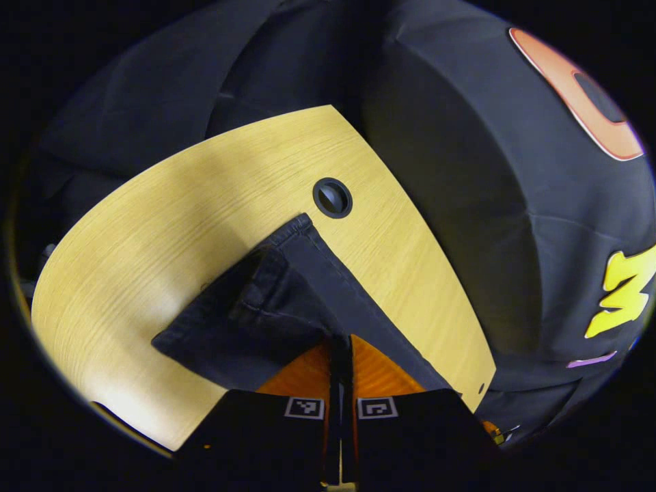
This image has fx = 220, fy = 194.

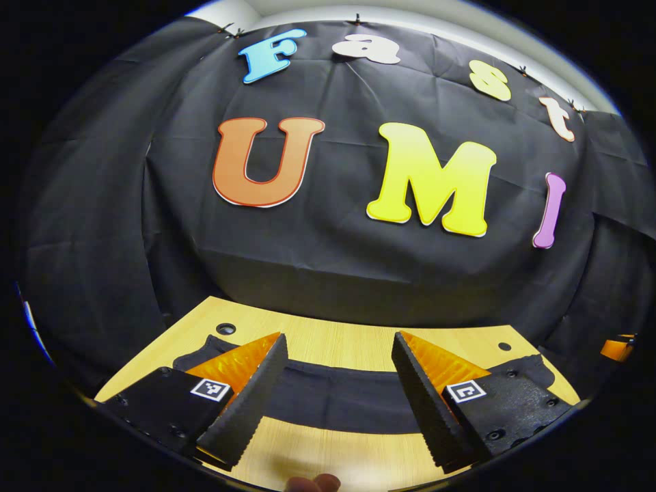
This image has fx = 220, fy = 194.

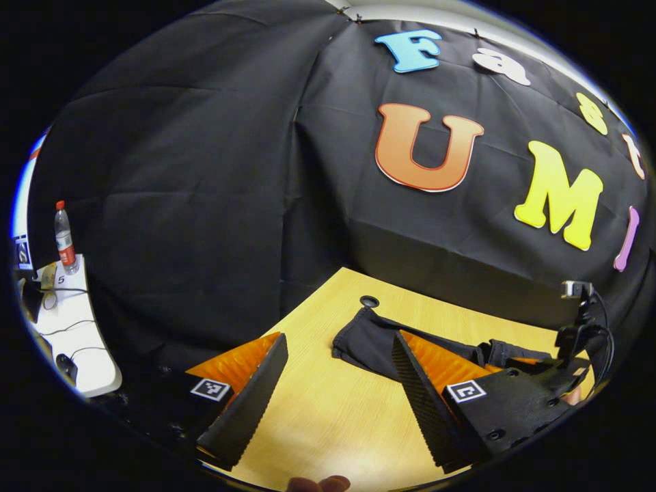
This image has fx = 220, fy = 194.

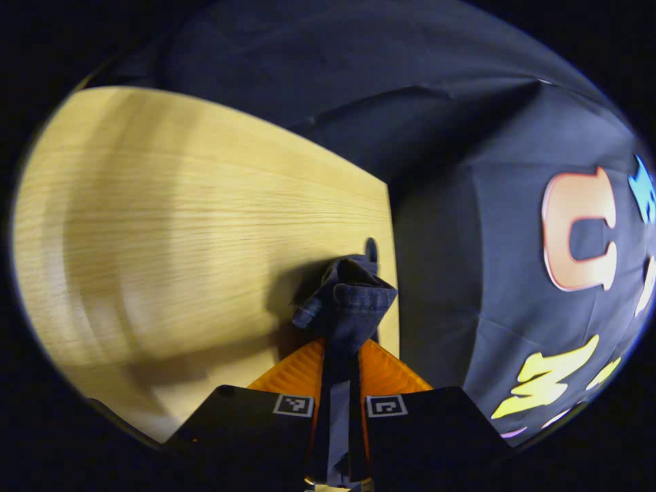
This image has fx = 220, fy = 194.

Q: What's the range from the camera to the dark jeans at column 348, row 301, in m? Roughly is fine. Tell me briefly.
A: Maybe 0.12 m.
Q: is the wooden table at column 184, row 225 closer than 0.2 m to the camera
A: yes
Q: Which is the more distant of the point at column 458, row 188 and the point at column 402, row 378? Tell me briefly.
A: The point at column 458, row 188 is deeper.
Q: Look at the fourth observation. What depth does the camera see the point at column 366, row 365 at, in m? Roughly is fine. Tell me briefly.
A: About 0.10 m from the camera.
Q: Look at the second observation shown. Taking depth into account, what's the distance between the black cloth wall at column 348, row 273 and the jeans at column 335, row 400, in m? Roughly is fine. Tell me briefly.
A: About 0.33 m.
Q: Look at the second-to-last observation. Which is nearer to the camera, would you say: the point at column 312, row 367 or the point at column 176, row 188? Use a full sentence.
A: It looks like the point at column 312, row 367 is nearer.
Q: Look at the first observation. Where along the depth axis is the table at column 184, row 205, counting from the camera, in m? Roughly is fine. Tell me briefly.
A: Estimated at 0.15 m.
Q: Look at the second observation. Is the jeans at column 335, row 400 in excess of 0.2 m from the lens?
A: yes
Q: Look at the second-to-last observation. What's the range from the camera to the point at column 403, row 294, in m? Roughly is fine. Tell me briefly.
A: It's about 0.59 m away.
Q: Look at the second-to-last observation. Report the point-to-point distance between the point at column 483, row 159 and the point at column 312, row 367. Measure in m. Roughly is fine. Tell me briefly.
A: ~0.67 m
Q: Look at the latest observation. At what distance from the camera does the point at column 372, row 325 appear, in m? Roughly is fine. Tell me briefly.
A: Depth: 0.12 m.
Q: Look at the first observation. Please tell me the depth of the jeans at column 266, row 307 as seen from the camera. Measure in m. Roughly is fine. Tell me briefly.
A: About 0.16 m.
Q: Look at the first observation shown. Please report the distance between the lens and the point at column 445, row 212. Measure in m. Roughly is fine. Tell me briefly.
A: Somewhere near 0.31 m.
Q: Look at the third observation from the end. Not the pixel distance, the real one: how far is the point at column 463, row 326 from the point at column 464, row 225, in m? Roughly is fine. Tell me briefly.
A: Just about 0.40 m.
